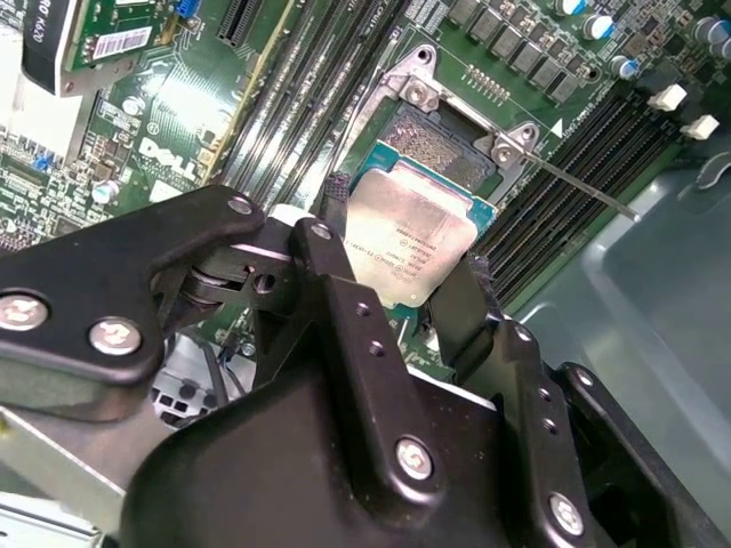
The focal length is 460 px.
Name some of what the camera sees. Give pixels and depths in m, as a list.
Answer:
- cpu [406,240]: 0.146 m

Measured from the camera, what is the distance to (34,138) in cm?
19.3

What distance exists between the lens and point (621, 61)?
176 mm

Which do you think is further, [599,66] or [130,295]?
[599,66]

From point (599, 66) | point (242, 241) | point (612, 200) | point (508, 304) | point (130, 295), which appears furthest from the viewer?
point (508, 304)

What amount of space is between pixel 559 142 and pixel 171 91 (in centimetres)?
16.7

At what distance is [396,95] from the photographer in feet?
0.612

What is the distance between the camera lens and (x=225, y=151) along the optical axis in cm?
19.6

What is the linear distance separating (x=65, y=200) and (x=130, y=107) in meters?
0.062

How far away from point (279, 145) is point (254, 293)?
0.111 m

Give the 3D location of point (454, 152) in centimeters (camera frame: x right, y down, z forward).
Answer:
(3.9, -5.2, 19.6)

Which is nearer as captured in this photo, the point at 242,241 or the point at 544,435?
the point at 544,435

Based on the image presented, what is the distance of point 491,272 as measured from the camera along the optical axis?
23.1 centimetres

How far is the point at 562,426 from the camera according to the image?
0.284 feet

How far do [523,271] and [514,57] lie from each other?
10.2 cm

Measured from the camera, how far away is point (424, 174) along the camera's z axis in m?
0.144

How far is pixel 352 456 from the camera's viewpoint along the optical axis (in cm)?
6.3

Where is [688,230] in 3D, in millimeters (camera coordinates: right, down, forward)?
(133, -17, 184)
